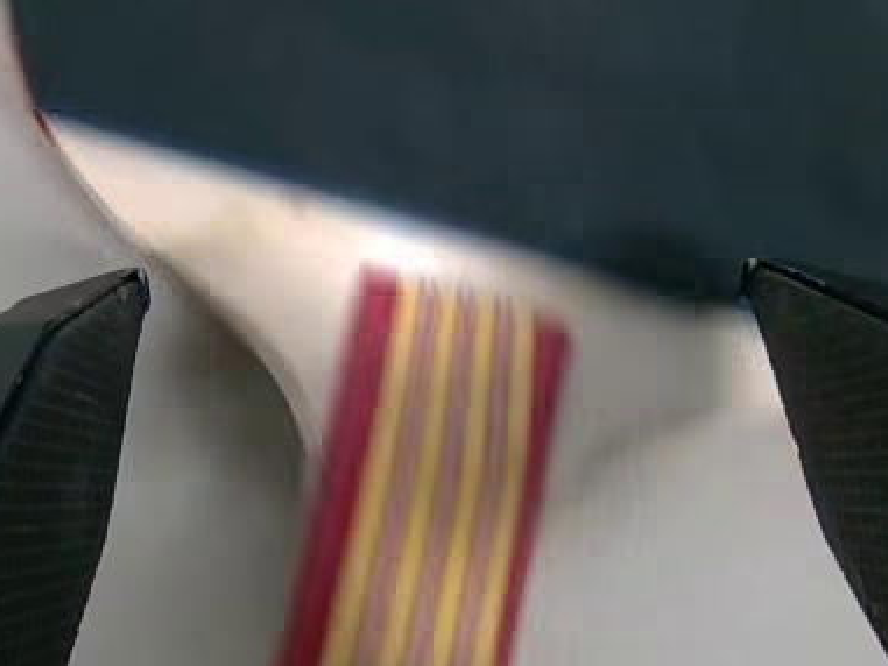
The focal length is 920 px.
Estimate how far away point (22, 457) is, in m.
0.07
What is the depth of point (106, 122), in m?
0.12
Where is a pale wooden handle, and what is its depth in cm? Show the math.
Location: (416, 511)
Edge pixels: (312, 517), (528, 566)
Size in the image = √((528 - 312)² + (566 - 517)²) = 221 px
True size ≈ 2.5 cm
Distance = focal length · true size / size in the image = 920 · 2.5 / 221 = 10.4 cm
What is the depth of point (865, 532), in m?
0.08
